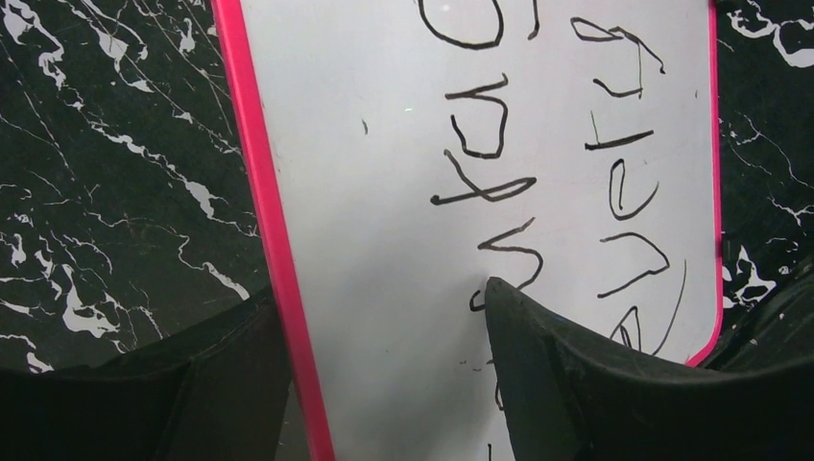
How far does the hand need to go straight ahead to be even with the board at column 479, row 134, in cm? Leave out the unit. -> 3.7
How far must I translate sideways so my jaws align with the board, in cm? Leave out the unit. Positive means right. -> 3.0
